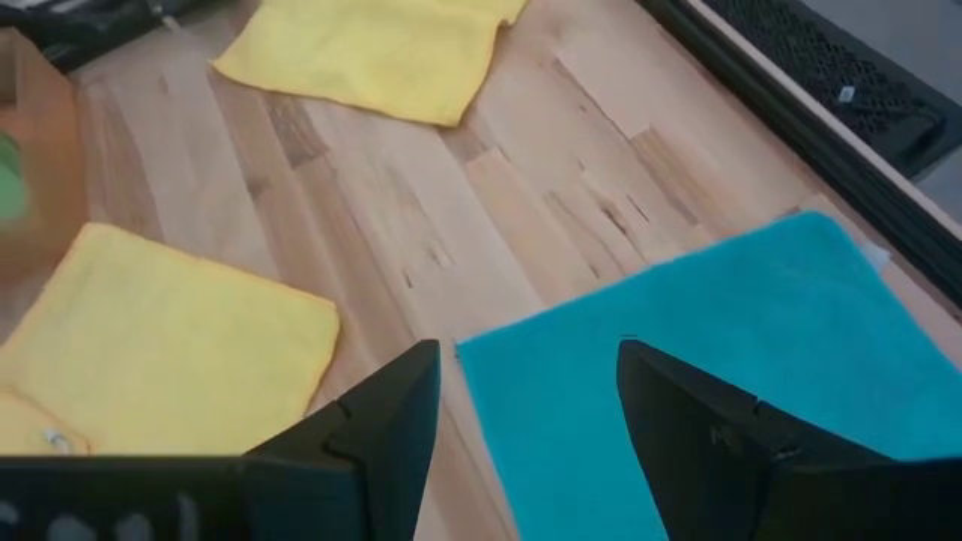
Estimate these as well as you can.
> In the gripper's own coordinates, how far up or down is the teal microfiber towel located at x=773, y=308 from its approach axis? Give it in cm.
8.2 centimeters down
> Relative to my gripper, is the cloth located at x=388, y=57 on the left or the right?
Left
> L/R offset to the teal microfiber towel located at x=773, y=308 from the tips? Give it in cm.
18.6 centimeters right
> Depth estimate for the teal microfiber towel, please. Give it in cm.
About 32.9 centimeters
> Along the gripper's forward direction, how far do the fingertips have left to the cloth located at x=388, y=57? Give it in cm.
About 42.1 centimeters
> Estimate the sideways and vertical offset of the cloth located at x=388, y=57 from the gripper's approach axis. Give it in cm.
10.3 centimeters left, 8.6 centimeters up
